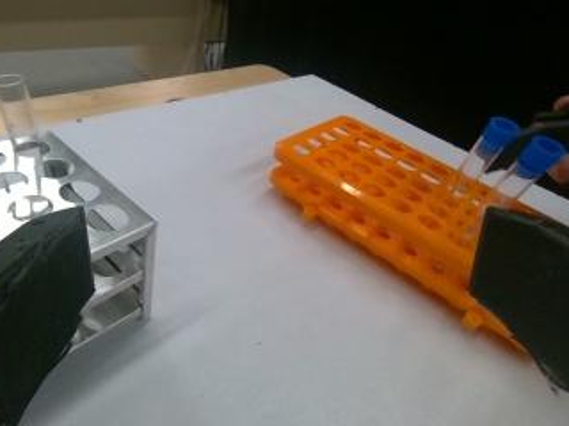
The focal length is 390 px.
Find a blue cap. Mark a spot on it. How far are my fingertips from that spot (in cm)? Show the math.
Where the fingertips would meet: at (273, 219), depth ~ 11.2 cm
Blue cap: at (500, 132), depth ~ 22.4 cm
Forward = object depth - fingertip depth = 22.4 - 11.2 = 11.2 cm
Right of the fingertips ~ 14.2 cm
Down from the fingertips ~ -4.9 cm
Distance = sqrt(forward**2 + right**2 + down**2) = sqrt(11.2**2 + 14.2**2 + (-4.9)**2) = 18.7 cm
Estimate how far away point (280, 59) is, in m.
1.465
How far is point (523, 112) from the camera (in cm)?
93.3
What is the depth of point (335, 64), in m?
1.311
